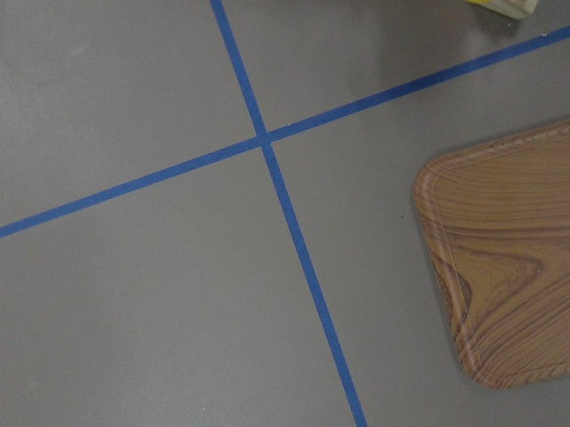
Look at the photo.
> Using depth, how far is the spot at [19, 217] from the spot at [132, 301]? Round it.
14 cm
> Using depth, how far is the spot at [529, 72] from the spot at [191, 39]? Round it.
31 cm
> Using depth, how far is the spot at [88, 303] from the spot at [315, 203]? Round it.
25 cm
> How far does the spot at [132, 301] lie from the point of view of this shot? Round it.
41 cm
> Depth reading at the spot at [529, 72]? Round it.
36 cm
